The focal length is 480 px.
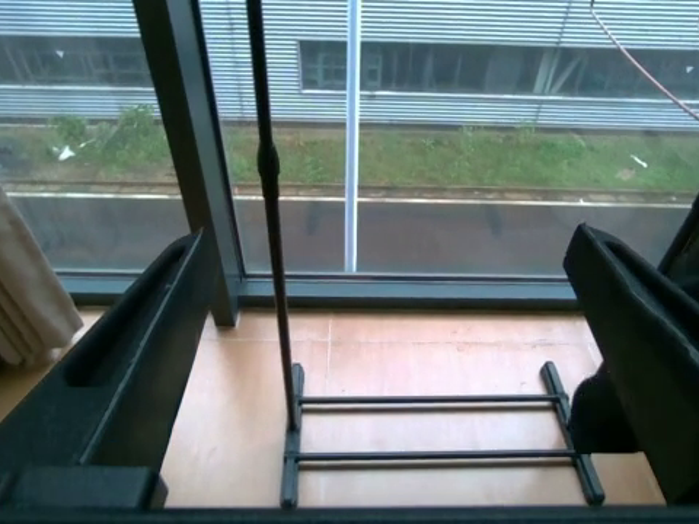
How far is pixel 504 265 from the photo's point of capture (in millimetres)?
1628

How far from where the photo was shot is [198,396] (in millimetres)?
1389

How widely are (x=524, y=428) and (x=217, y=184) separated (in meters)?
1.086

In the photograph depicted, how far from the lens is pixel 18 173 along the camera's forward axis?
1.407 metres

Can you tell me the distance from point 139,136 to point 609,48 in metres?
1.246

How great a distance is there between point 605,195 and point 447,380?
2.426ft

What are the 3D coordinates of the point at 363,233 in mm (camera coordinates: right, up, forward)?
(46, 91, 1520)

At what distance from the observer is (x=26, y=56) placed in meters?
1.179

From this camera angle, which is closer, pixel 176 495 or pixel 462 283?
pixel 176 495

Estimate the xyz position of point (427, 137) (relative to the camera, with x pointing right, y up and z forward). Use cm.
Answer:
(21.5, 34.2, 129.4)

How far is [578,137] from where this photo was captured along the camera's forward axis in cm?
129.0

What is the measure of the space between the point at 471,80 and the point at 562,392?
2.992ft

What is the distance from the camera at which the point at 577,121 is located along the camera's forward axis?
125.7 cm

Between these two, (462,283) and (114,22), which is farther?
(462,283)

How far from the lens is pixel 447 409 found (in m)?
1.352

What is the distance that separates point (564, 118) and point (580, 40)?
7.93 inches

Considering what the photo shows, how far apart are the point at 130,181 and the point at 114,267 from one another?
1.261 ft

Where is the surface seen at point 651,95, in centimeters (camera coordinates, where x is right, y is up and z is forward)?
(78.8, 43.5, 120.5)

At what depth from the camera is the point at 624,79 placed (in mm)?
1175

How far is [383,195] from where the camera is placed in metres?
1.432
